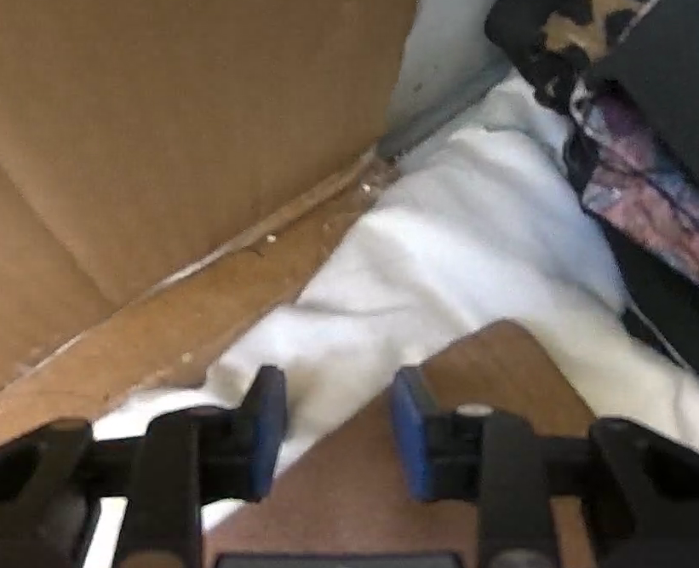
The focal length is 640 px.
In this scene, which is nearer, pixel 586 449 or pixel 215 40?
pixel 586 449

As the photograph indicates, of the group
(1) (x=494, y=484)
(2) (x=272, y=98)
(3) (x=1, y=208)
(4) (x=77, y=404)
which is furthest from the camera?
(4) (x=77, y=404)

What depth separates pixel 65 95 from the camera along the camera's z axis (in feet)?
0.351

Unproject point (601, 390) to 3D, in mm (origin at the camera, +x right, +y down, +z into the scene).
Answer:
(75, 33, 177)

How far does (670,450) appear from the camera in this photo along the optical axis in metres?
0.085

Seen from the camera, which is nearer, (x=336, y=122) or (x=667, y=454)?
(x=667, y=454)

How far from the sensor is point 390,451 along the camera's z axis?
162 mm

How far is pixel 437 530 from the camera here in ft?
0.508

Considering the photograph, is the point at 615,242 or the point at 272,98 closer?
the point at 272,98

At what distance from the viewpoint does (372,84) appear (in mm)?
184

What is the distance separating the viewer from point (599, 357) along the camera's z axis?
181 millimetres

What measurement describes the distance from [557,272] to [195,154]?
0.117 metres

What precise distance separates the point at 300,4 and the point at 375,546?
0.436ft

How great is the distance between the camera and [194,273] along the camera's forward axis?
207 mm

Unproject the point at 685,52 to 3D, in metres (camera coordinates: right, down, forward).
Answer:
(0.083, -0.055, 0.130)

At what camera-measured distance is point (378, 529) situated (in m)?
0.155

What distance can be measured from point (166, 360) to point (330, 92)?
0.097 meters

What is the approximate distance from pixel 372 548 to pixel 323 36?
0.130 metres

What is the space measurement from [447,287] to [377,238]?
0.093 ft

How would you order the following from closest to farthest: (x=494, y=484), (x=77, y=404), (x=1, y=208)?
(x=494, y=484)
(x=1, y=208)
(x=77, y=404)

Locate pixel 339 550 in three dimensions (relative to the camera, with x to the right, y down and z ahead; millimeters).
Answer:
(-2, 67, 149)

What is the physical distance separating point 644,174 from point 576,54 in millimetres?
51

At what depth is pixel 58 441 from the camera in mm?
88
